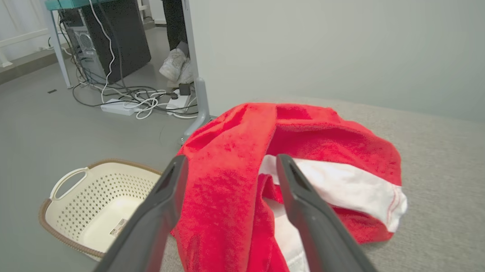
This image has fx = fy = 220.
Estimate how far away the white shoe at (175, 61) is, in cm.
117.8
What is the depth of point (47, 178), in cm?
84.7
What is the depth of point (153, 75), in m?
1.513
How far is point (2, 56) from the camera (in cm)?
156.6
